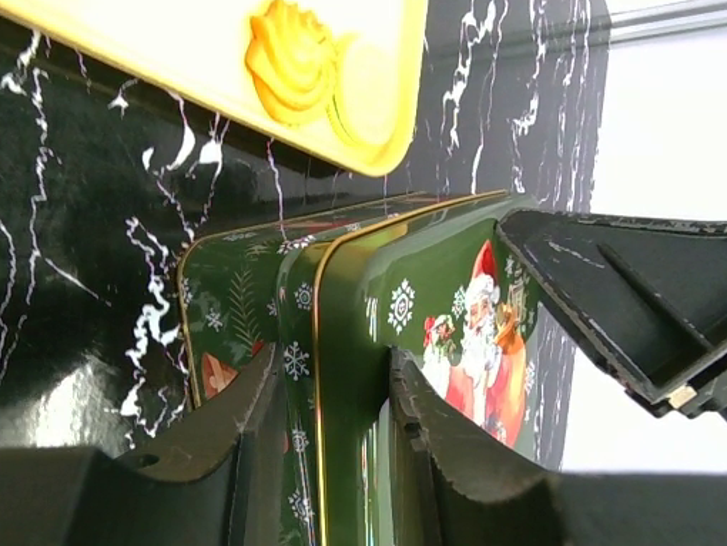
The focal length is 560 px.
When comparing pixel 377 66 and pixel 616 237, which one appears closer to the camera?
pixel 616 237

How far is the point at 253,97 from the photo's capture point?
18.6cm

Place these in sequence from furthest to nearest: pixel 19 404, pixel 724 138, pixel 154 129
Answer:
pixel 724 138
pixel 154 129
pixel 19 404

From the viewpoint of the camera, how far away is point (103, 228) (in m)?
0.148

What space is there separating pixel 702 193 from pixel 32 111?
2.267 ft

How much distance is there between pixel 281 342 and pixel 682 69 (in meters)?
0.711

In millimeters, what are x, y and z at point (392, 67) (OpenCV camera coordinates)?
(13, -89, 245)

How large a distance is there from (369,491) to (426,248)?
69mm

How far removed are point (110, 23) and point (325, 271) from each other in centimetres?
8.6

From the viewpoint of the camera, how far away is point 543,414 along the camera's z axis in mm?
547

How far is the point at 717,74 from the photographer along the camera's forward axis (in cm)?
65.4

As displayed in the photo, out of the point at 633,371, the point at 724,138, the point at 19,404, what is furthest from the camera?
the point at 724,138

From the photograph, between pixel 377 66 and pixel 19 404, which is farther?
pixel 377 66

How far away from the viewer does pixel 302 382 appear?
0.463 ft

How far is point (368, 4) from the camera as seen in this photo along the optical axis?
239mm

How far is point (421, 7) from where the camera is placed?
0.850 feet

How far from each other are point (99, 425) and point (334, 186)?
0.131 metres

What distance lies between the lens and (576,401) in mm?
661

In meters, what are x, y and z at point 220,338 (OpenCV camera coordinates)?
(-0.041, 0.019, 0.157)

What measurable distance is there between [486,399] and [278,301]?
0.114m

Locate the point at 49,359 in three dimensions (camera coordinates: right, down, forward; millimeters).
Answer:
(-80, 22, 138)

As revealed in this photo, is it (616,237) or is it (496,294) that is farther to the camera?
(496,294)

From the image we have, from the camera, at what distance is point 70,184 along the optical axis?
140 millimetres
